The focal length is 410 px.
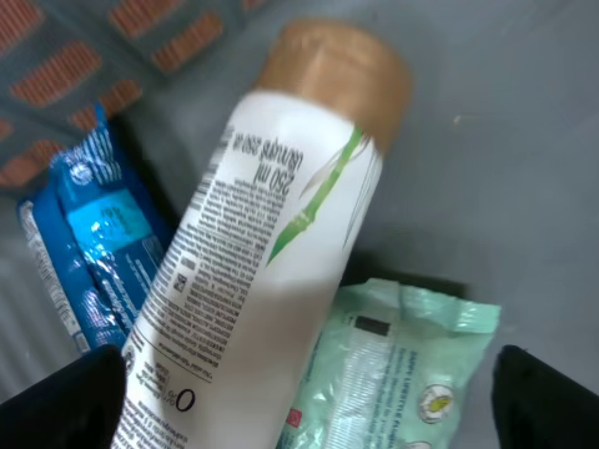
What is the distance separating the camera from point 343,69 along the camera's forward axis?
0.374ft

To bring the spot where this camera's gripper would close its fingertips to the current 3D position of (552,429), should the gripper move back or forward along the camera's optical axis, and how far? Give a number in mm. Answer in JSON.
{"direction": "back", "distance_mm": 28}

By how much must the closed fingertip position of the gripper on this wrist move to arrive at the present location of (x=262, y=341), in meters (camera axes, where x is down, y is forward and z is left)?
(-0.004, 0.010, 0.010)

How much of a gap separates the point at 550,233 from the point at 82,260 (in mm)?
167

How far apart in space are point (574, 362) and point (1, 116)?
8.27 inches

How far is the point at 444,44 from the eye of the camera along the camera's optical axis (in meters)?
0.16

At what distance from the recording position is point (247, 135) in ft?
0.38

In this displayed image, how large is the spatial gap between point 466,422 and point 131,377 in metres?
0.12

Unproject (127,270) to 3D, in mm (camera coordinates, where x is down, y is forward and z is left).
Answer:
(15, 136, 58)

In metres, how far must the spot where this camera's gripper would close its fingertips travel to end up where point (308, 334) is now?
0.02

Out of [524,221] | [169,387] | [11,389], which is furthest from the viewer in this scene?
[11,389]

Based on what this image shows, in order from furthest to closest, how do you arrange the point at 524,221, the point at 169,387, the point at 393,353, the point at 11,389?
the point at 11,389
the point at 524,221
the point at 393,353
the point at 169,387

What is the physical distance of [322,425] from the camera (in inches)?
5.10

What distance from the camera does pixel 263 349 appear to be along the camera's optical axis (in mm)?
105

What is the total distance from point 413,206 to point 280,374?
85mm

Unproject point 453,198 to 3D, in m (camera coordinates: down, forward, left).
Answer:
(-0.010, 0.155, -0.059)

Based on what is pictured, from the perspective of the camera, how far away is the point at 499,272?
0.15 meters

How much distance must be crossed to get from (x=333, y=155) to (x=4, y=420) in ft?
0.29

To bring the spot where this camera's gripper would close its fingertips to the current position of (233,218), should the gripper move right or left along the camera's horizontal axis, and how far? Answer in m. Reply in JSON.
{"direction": "left", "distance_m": 0.018}

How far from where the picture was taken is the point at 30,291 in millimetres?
176

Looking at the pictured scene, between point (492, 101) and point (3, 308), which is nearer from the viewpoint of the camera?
point (492, 101)

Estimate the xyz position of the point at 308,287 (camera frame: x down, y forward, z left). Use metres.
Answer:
(0.017, 0.108, -0.002)

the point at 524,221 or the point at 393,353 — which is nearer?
the point at 393,353

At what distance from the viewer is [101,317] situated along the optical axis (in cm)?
13.5

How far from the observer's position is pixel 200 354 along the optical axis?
10.5 centimetres

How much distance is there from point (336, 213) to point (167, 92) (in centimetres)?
9.3

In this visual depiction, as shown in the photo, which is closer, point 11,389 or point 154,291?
point 154,291
